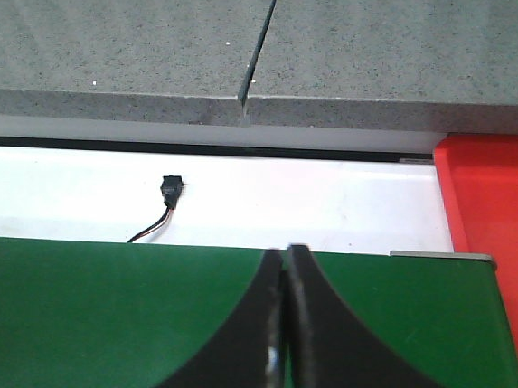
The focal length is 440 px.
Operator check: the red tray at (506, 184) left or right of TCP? Right.
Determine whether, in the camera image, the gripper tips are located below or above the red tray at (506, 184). Below.
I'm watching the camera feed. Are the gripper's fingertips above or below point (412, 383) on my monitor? Above.
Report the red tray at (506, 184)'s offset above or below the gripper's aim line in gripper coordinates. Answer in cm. 12.4cm down.
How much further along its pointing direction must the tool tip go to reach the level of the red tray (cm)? 34.8cm.
